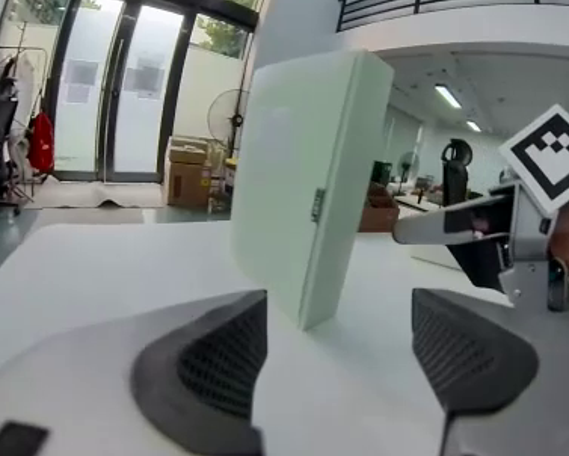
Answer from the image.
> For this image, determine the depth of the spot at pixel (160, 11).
About 2.02 meters.
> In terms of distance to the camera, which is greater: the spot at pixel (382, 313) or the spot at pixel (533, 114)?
I'd go with the spot at pixel (533, 114).
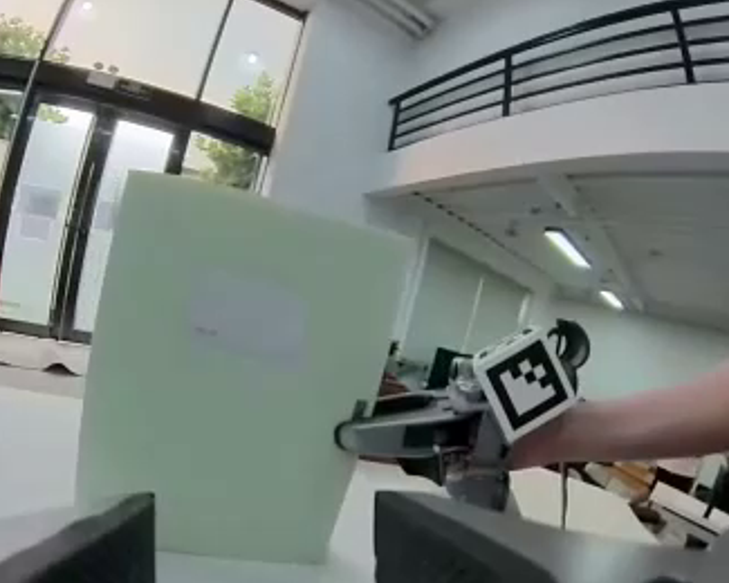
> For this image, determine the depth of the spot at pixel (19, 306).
About 2.07 meters.
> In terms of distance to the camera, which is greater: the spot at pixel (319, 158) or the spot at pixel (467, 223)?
I'd go with the spot at pixel (467, 223).
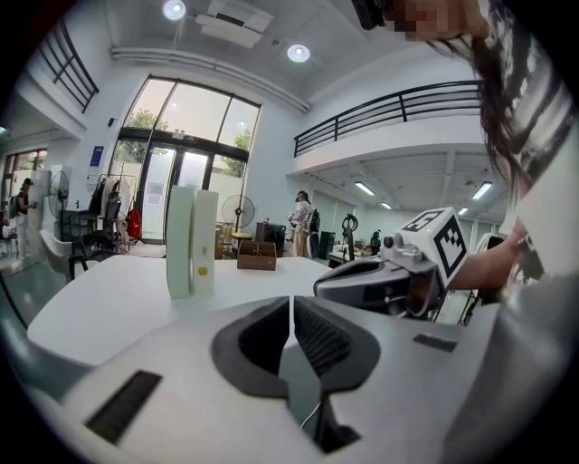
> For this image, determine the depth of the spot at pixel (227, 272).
About 0.56 meters.
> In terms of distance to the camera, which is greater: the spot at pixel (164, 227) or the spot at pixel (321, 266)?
I'd go with the spot at pixel (164, 227).
